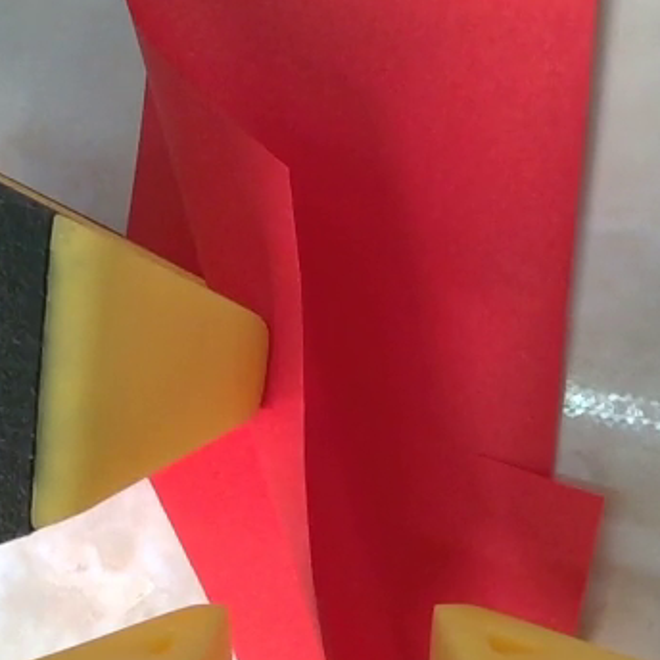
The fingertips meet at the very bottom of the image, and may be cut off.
| fingertip line-up move for the red paper sheet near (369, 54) | right 0.3 inches and up 2.5 inches |
| the red paper sheet forward separation from fingertips along the gripper's pointing direction | 2.7 inches |
